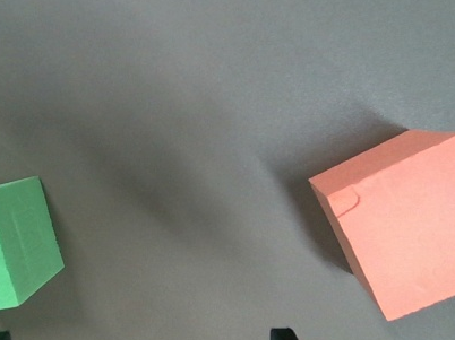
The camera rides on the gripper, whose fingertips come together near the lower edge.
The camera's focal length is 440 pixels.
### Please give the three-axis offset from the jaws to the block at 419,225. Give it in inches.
Right: 4.4 inches, up: 1.5 inches and forward: 0.7 inches

